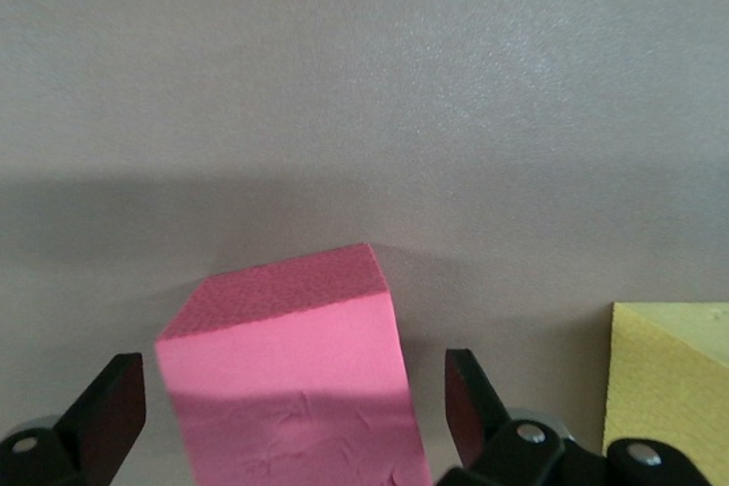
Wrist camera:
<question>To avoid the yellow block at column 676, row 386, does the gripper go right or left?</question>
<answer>left</answer>
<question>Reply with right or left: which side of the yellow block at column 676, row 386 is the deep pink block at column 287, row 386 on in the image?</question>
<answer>left</answer>
